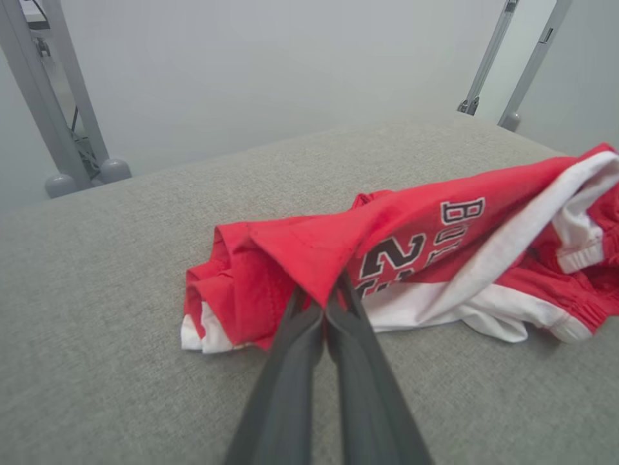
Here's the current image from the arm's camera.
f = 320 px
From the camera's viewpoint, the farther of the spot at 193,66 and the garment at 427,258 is the spot at 193,66.
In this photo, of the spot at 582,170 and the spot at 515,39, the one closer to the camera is the spot at 582,170.
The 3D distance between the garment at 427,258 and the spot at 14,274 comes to 8.9 in.
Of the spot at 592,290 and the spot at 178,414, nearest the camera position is the spot at 178,414.
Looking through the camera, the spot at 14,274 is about 7.2 in away.
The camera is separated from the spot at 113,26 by 16.6 in.
